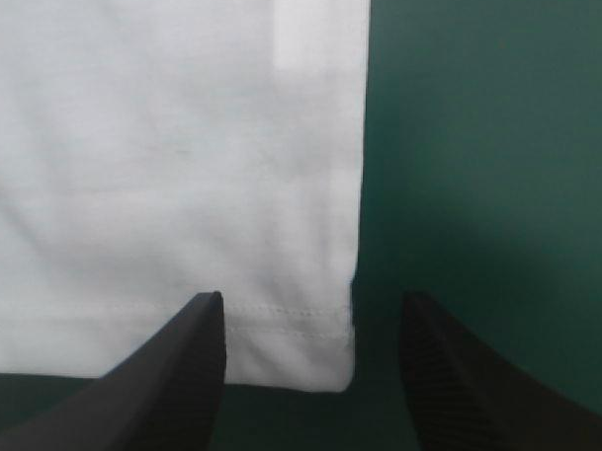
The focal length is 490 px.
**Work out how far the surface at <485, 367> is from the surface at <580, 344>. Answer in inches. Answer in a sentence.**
From the surface at <485, 367> to the surface at <580, 344> it is 2.6 inches.

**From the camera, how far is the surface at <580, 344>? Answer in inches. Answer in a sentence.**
Seen from the camera, the surface at <580, 344> lies at a depth of 5.3 inches.

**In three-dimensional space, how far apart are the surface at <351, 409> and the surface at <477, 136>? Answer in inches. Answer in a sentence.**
A straight line from the surface at <351, 409> to the surface at <477, 136> would be 3.4 inches long.

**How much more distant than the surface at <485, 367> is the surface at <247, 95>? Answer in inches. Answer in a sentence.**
Seen from the camera, the surface at <247, 95> lies further off than the surface at <485, 367> by about 1.8 inches.

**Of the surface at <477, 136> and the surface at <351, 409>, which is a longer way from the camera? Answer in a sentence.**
Between the surface at <351, 409> and the surface at <477, 136>, the one that lies farther from the camera is the surface at <351, 409>.

